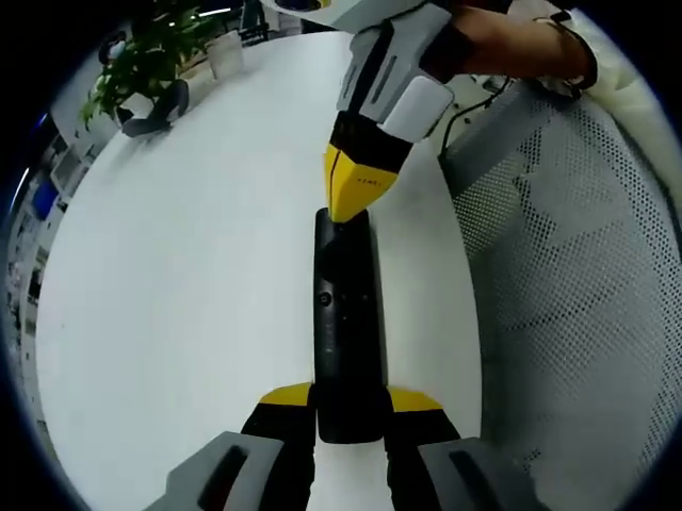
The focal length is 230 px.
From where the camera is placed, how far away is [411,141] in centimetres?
8.4

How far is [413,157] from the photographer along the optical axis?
0.193m

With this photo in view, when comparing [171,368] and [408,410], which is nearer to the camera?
[408,410]

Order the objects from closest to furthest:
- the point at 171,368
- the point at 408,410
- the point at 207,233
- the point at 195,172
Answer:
the point at 408,410 → the point at 171,368 → the point at 207,233 → the point at 195,172

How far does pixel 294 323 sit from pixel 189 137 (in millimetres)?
340

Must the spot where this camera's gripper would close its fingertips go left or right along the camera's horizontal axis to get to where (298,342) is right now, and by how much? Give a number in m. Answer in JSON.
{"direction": "left", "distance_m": 0.030}

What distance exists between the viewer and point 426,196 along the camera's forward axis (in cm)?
17.4

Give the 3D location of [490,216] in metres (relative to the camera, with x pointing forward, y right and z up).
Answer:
(0.179, 0.132, 0.054)

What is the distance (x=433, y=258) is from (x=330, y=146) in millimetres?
102

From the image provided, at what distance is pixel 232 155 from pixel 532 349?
0.353 metres

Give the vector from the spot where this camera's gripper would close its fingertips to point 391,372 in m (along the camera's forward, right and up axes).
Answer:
(0.002, 0.027, -0.009)

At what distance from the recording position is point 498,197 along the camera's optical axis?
167mm

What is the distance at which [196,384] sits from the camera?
121mm

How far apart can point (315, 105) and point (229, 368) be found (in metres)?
0.313

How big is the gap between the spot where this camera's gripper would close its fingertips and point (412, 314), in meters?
0.051

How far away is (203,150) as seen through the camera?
0.214 metres

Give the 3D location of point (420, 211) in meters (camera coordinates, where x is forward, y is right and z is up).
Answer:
(0.168, 0.055, 0.049)

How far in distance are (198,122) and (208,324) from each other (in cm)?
35.3

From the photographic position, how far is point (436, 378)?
12.4cm

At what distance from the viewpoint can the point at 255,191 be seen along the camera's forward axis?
7.09 inches

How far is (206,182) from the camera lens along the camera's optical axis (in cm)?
19.0

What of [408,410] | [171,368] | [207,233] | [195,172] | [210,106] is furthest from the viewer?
[210,106]

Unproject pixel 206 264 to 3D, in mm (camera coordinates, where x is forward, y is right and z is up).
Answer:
(155, -117, 7)

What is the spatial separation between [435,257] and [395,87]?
0.116 m

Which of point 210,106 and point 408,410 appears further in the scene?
point 210,106

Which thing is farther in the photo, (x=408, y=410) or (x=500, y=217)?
(x=500, y=217)

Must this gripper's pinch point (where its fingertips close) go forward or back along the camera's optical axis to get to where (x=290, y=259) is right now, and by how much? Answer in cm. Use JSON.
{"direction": "forward", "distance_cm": 3.1}
